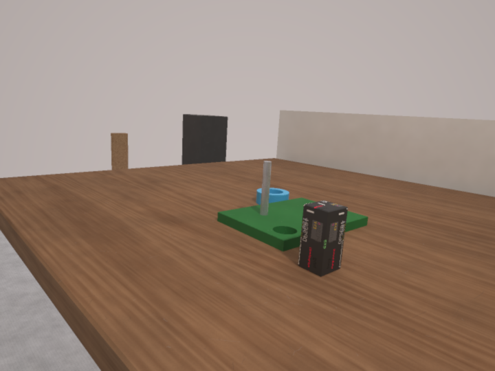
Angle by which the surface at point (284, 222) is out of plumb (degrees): 89
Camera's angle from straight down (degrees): 78
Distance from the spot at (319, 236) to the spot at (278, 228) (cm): 9.8
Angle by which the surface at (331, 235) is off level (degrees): 90
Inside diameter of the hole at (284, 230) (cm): 2.7
